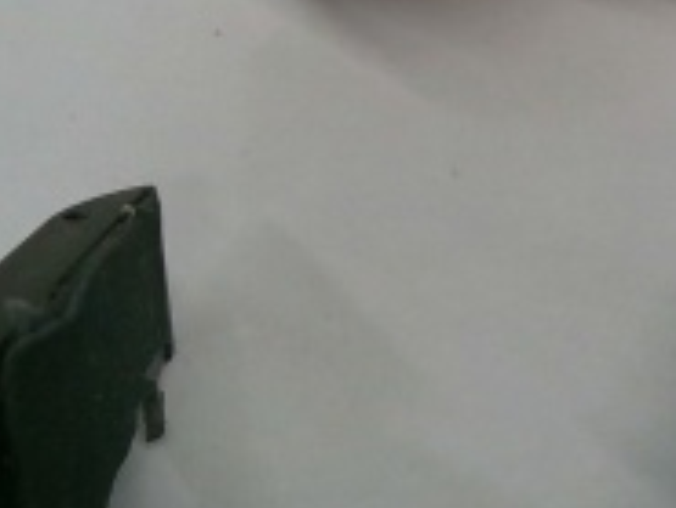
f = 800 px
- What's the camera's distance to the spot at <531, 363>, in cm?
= 10.2
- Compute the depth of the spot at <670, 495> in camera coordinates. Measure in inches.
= 3.7
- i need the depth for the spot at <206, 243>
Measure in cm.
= 11.3
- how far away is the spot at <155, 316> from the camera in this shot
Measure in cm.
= 9.2
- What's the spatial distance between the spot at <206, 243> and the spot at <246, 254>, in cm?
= 0.6
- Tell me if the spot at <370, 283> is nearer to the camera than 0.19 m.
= Yes.
